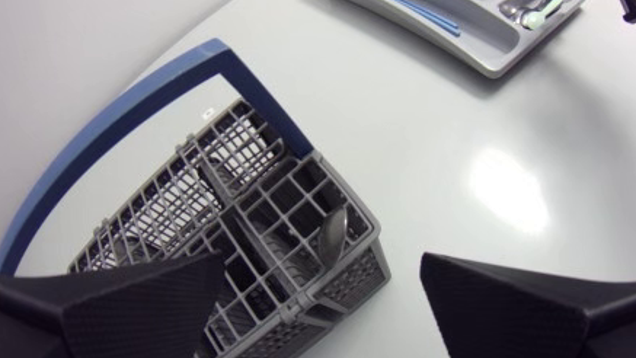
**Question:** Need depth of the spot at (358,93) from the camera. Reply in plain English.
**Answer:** The camera is 14 inches from the spot at (358,93).

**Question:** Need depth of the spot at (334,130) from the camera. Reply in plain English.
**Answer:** The camera is 14 inches from the spot at (334,130).

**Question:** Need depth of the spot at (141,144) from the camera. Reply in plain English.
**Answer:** The camera is 18 inches from the spot at (141,144).

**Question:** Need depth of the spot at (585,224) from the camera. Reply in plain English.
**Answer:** The camera is 9 inches from the spot at (585,224).

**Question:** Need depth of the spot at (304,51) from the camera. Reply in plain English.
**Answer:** The camera is 17 inches from the spot at (304,51).

